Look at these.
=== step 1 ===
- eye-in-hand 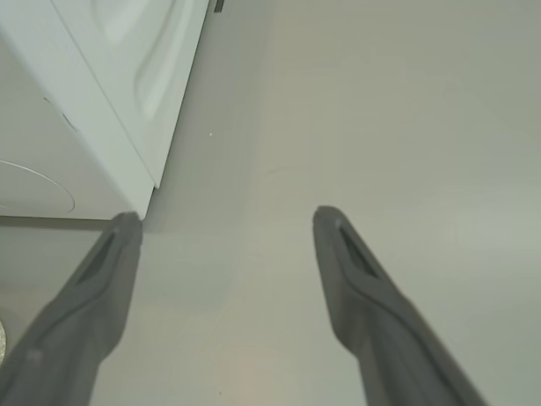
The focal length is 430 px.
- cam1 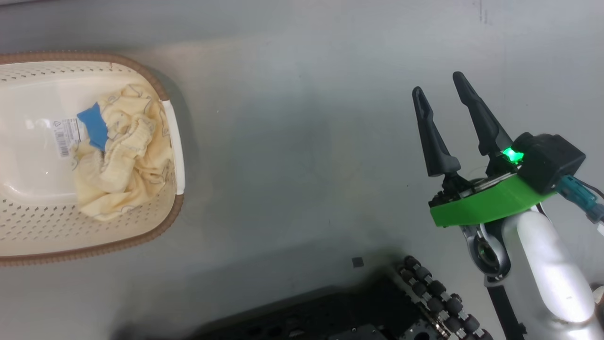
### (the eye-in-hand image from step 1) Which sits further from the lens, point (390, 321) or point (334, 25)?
point (334, 25)

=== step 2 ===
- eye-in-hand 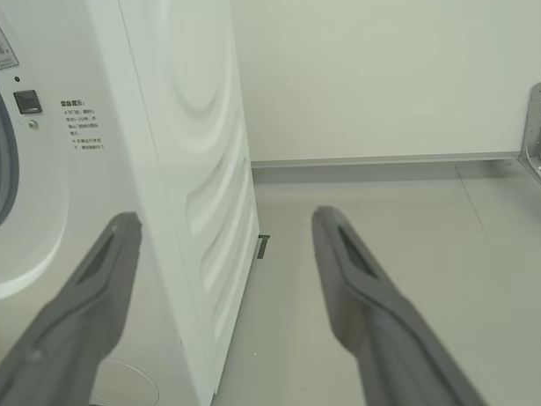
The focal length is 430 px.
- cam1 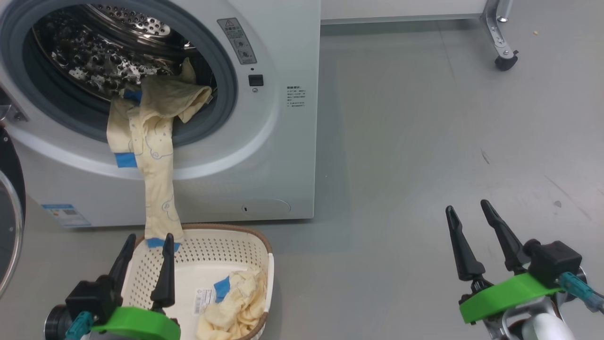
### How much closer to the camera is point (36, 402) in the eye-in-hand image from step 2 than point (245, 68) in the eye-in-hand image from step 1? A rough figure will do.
50 centimetres

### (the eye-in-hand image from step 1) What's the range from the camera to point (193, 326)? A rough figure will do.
roughly 40 centimetres

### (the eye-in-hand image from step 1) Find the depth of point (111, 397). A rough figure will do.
roughly 38 centimetres

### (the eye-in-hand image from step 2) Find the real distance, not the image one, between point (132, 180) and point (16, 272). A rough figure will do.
roughly 24 centimetres

